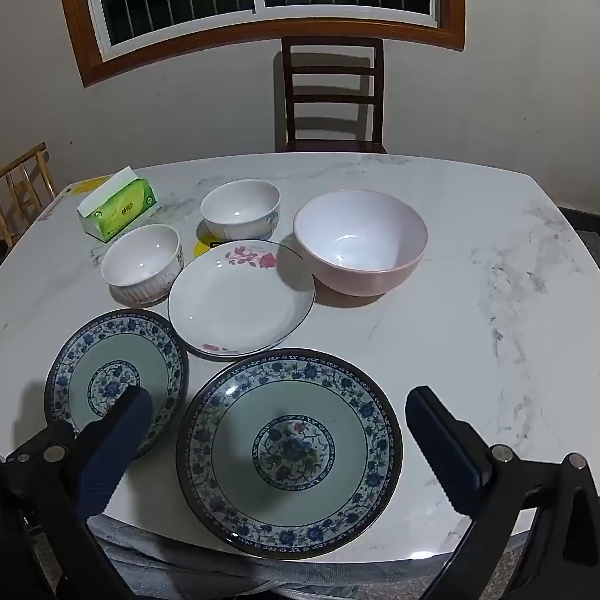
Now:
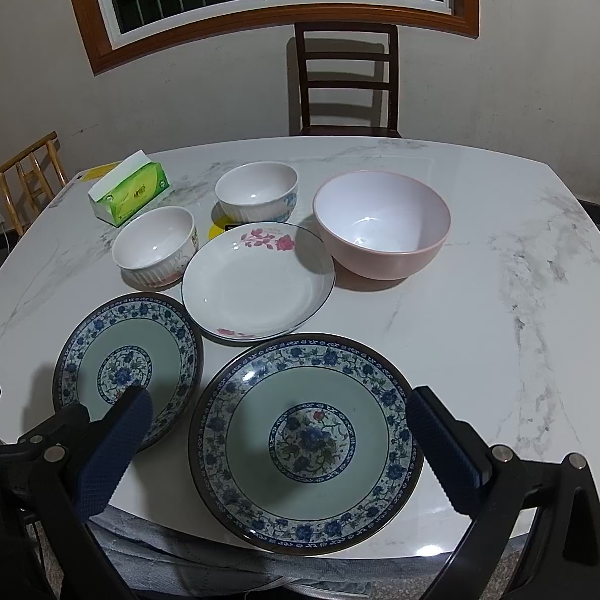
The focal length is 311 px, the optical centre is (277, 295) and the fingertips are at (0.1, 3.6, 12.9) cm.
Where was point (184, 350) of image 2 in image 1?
[171, 365]
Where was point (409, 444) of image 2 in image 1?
[386, 453]
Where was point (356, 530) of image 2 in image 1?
[337, 535]
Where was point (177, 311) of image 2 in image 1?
[163, 327]
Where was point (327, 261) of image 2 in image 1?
[307, 279]
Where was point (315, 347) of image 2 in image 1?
[296, 362]
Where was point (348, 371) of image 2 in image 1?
[327, 385]
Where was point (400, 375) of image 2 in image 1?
[377, 387]
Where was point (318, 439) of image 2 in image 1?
[300, 449]
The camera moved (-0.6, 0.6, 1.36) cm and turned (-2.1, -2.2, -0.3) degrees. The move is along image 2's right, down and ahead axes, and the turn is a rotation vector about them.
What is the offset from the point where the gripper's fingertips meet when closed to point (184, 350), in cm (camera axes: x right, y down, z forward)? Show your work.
Same point in image 1: (171, 365)
Lens distortion: small
Without the rotation = (171, 365) rotated by (2.1, 2.2, 0.3) degrees = (185, 352)
Parallax in y = 352 − 350 = 2 px, too small to triangulate
Estimated depth ≈ 30.6 cm
Right of the camera ≈ -9.6 cm
Down from the camera ≈ 5.7 cm
Offset = (right, down, depth) − fingertips = (-9.6, 5.7, 30.6) − (0.1, 3.6, 12.9) = (-9.7, 2.1, 17.7) cm
Between the fingers? no
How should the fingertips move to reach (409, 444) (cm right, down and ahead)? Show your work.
Same point in image 1: (386, 453)
Lens distortion: too large to triangulate
Estimated depth ≈ 21.7 cm
Right of the camera ≈ 10.8 cm
Down from the camera ≈ 12.2 cm
Offset = (right, down, depth) − fingertips = (10.8, 12.2, 21.7) − (0.1, 3.6, 12.9) = (10.7, 8.6, 8.8) cm
Between the fingers? no
